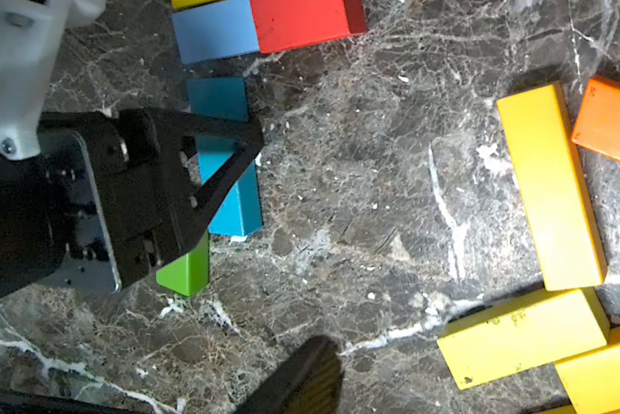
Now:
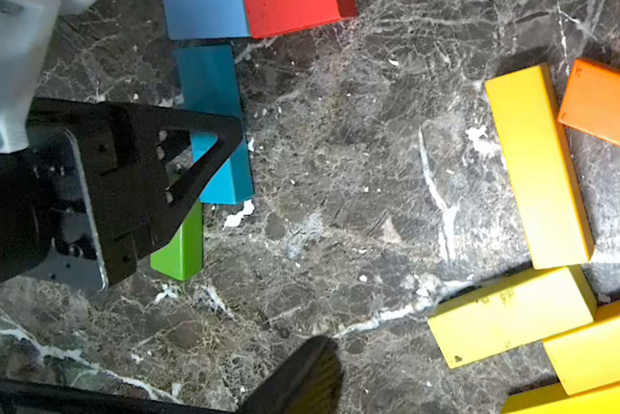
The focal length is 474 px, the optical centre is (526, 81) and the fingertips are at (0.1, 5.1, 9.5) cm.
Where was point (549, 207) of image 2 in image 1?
[561, 226]
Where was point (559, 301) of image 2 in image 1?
[571, 322]
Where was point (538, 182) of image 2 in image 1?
[550, 201]
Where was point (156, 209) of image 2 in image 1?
[180, 214]
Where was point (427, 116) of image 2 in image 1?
[437, 133]
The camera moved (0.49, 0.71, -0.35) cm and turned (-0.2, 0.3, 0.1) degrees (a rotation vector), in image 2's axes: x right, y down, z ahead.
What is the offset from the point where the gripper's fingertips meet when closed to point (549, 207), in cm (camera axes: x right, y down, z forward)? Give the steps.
Match in image 1: (561, 226)
Lens distortion: small
Without the rotation = (561, 226) rotated by (0.2, -0.3, -0.1) degrees = (559, 224)
Shift in y = 224 - 207 = 17 px
Pixels from centre = 224 - 81 = 143 px
Depth = (focal length · move down - pixels from centre · move ahead) / shift = (474 · 0.71 - 143 · (-0.35)) / 17 = (336.54 - (-50.05)) / 17 = 386.59 / 17 = 22.7 cm
Right of the camera ≈ 1.1 cm
Down from the camera ≈ 5.6 cm
From the fingertips = (right, down, depth) - fingertips = (1.1, 5.6, 22.7) - (0.1, 5.1, 9.5) = (1.0, 0.5, 13.2) cm
Would the fingertips close on that exact spot? no
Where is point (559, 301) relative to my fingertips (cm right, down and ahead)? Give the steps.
Match in image 1: (571, 322)
Lens distortion: small
Without the rotation = (571, 322) rotated by (0.2, -0.3, -0.1) degrees = (569, 320)
Shift in y = 320 - 301 = 19 px
Pixels from centre = 320 - 81 = 239 px
Depth = (focal length · move down - pixels from centre · move ahead) / shift = (474 · 0.71 - 239 · (-0.35)) / 19 = (336.54 - (-83.65)) / 19 = 420.19 / 19 = 22.1 cm
Right of the camera ≈ 1.6 cm
Down from the camera ≈ 9.6 cm
From the fingertips = (right, down, depth) - fingertips = (1.6, 9.6, 22.1) - (0.1, 5.1, 9.5) = (1.5, 4.5, 12.6) cm
Would the fingertips close on that exact spot? no
